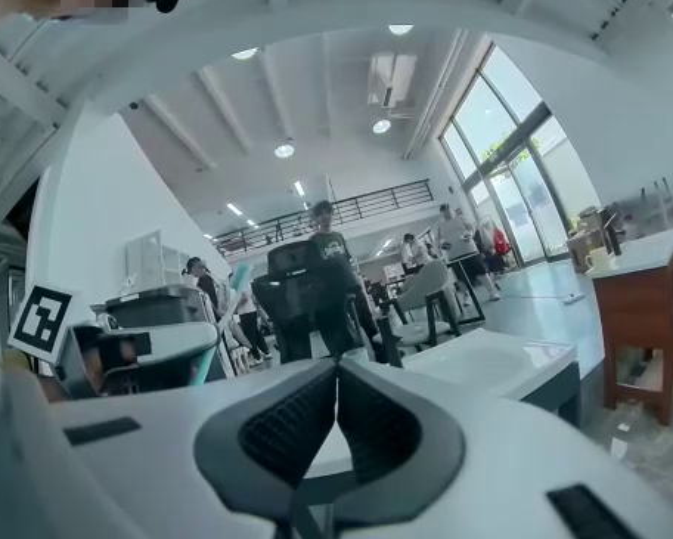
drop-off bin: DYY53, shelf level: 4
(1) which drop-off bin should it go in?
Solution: bin DYY53
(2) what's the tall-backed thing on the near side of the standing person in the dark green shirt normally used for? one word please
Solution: sitting
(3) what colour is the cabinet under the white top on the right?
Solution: reddish brown
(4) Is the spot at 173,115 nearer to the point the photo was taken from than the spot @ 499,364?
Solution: nope
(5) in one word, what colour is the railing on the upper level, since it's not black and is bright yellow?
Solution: black
